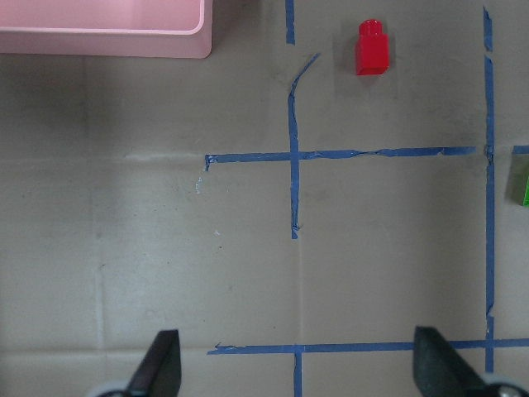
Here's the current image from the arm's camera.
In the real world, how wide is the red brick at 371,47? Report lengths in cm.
4 centimetres
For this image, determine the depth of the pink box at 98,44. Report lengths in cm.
41 centimetres
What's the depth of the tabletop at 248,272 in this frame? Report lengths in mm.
478 millimetres
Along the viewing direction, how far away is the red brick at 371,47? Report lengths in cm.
43 centimetres
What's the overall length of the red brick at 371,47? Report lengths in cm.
6 centimetres
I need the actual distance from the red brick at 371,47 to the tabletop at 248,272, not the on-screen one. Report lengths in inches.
12 inches
